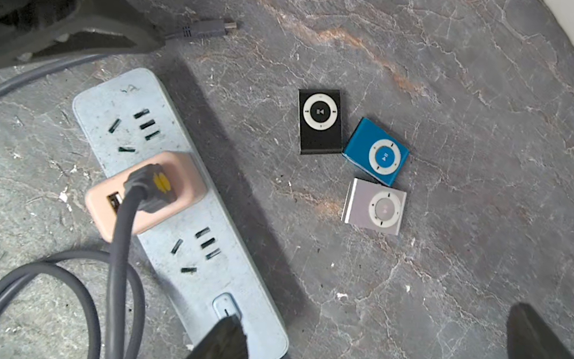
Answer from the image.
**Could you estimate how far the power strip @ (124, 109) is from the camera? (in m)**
Close to 0.234 m.

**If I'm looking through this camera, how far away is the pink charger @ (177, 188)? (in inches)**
Somewhere near 7.6 in.

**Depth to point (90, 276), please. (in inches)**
The camera is 10.3 in from point (90, 276).

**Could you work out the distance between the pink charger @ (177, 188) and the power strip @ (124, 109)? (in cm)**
Approximately 6.9 cm.

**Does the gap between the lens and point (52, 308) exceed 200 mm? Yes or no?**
Yes

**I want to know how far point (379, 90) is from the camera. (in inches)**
Roughly 10.6 in.

